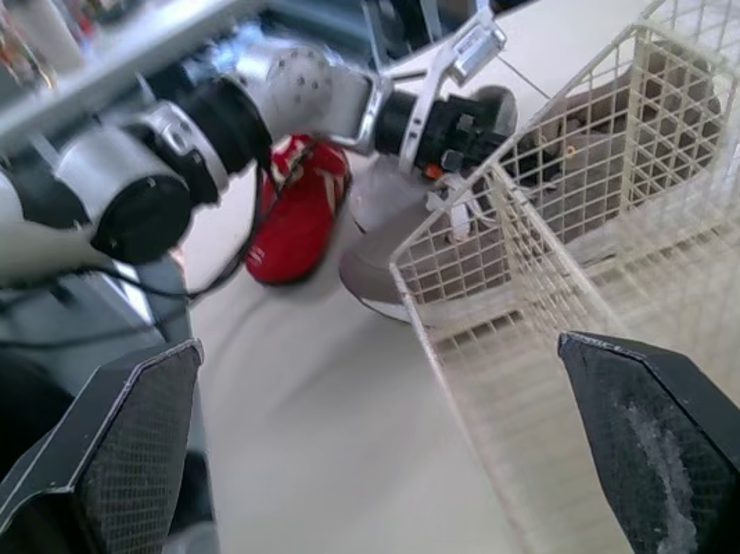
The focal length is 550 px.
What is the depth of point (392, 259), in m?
0.29
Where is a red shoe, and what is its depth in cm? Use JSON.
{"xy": [291, 243], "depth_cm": 44.7}
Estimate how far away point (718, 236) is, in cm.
35.2
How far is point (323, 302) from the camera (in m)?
0.45
